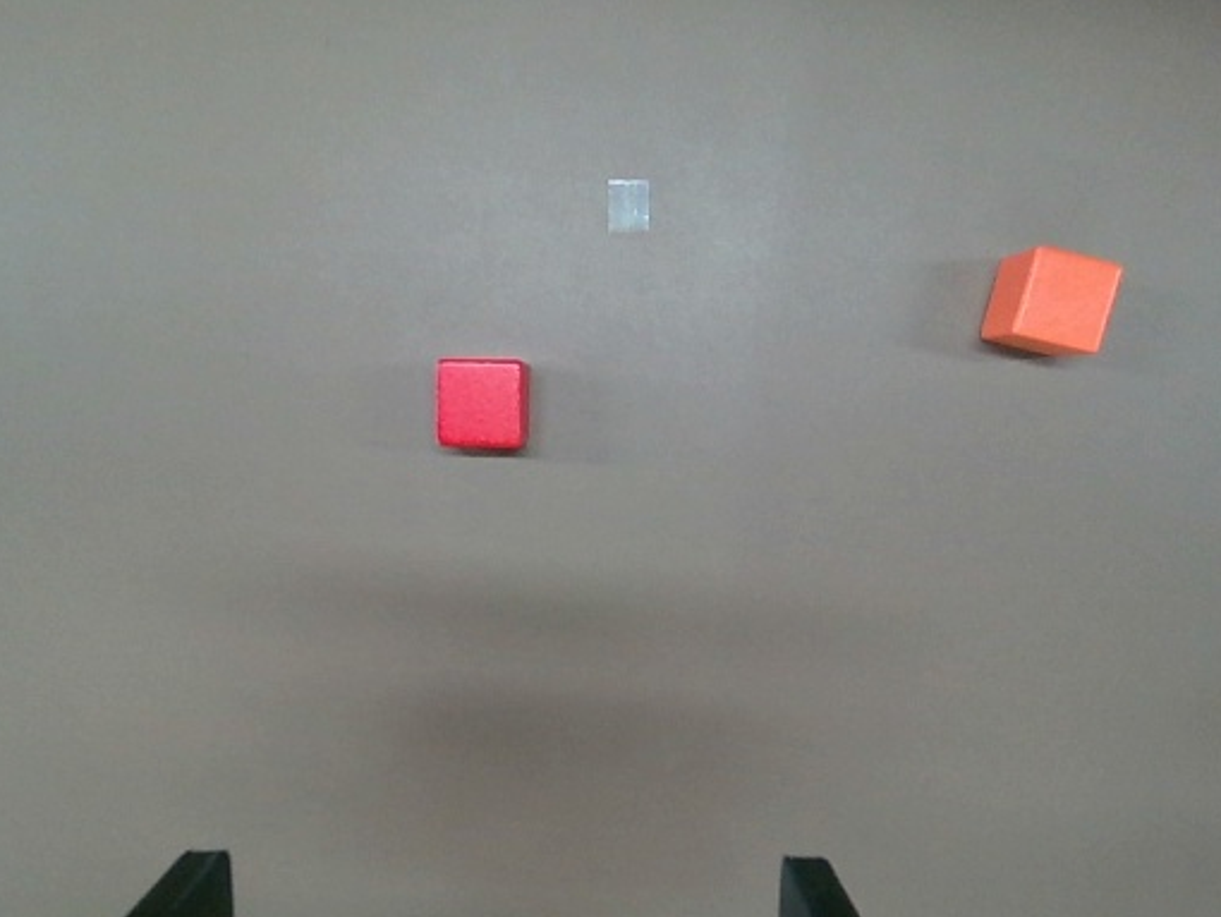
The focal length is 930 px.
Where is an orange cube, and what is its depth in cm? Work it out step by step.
Location: (1052, 298)
Opposite edges: (995, 287), (1106, 315)
Size in pixels = √((1106 − 995)² + (315 − 287)²) = 114 px
Real size ≈ 6.0 cm
Depth = focal length × real size ÷ size in pixels = 930 × 6.0 ÷ 114 = 48.9 cm
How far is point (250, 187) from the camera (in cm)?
55.0
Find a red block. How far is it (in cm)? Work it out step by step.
Location: (482, 393)
Opposite edges: (436, 405), (527, 405)
Size in pixels = 527 − 436 = 91 px
Real size ≈ 5.1 cm
Depth = focal length × real size ÷ size in pixels = 930 × 5.1 ÷ 91 = 52.1 cm
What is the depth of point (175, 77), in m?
0.541
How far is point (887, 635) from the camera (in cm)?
58.3
